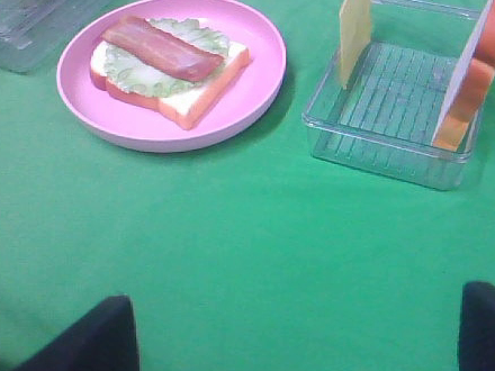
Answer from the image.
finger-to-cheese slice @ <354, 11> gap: 43 centimeters
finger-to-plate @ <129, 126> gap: 41 centimeters
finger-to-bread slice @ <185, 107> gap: 39 centimeters
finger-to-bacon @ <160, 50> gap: 44 centimeters
